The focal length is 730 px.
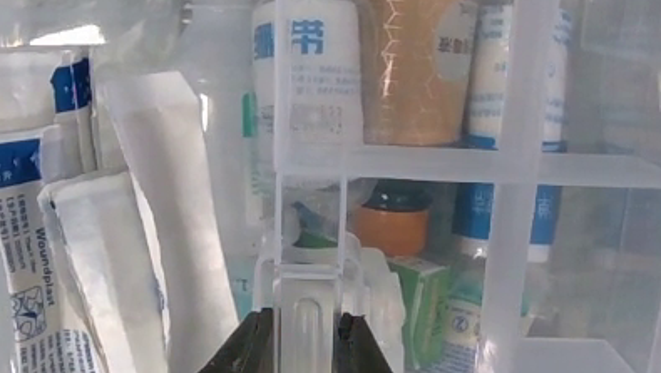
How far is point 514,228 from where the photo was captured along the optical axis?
0.20 metres

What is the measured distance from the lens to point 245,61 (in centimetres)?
21.9

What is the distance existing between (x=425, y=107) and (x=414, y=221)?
0.04 metres

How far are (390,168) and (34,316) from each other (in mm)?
101

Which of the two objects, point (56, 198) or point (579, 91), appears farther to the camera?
point (579, 91)

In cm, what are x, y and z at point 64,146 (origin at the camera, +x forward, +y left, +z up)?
(15.3, 5.6, 0.8)

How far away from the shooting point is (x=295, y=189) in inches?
8.51

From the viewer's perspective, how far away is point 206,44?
219 millimetres

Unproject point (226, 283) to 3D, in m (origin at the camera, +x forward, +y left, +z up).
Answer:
(0.166, 0.024, -0.022)

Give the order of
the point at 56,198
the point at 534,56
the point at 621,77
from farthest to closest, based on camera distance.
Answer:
1. the point at 621,77
2. the point at 534,56
3. the point at 56,198

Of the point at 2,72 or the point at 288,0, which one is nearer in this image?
the point at 2,72

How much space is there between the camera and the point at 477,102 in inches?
9.33

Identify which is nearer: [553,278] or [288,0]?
[288,0]

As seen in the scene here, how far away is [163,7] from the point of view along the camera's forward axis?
254 mm

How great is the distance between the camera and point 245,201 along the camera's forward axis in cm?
21.8

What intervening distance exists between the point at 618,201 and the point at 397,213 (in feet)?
0.31

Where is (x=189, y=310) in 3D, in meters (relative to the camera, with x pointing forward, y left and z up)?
(0.163, 0.032, -0.028)

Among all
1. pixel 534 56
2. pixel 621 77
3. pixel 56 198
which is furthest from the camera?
pixel 621 77

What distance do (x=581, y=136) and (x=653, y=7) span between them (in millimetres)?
49

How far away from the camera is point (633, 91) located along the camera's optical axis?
0.26 meters

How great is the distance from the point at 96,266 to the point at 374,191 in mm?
96

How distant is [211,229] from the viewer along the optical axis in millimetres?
160

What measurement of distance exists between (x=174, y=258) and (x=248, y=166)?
0.06 m
